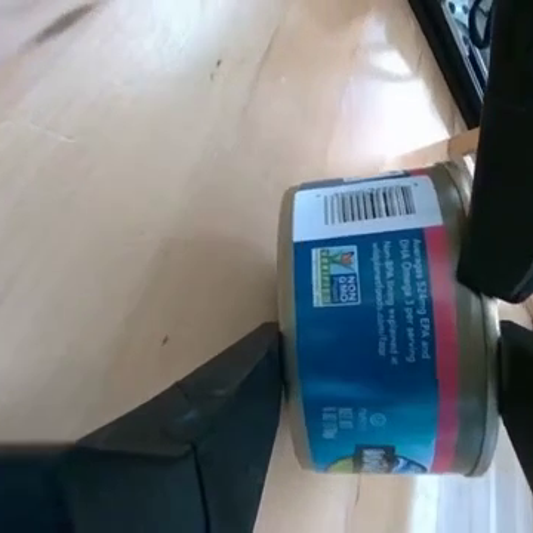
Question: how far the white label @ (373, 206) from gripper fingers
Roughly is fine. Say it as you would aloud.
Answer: thirty-two millimetres

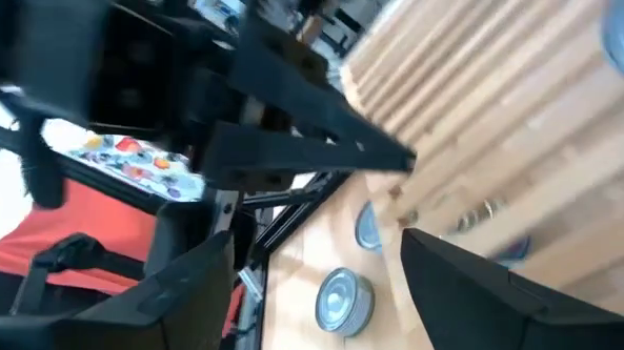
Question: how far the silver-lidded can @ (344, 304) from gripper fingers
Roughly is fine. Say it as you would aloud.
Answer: three hundred seventy millimetres

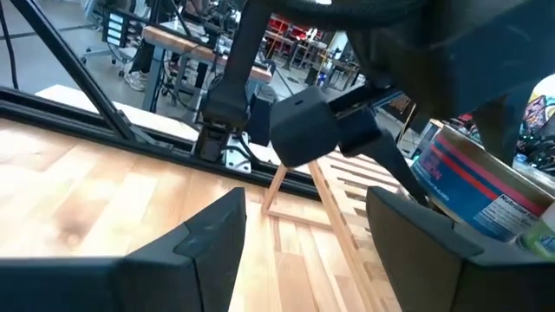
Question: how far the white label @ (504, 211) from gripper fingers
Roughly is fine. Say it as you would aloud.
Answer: one hundred thirty-seven millimetres

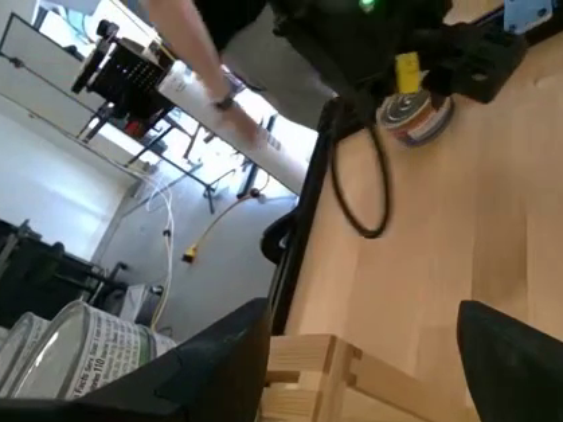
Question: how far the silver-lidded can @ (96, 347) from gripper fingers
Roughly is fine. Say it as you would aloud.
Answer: one hundred twenty-three millimetres

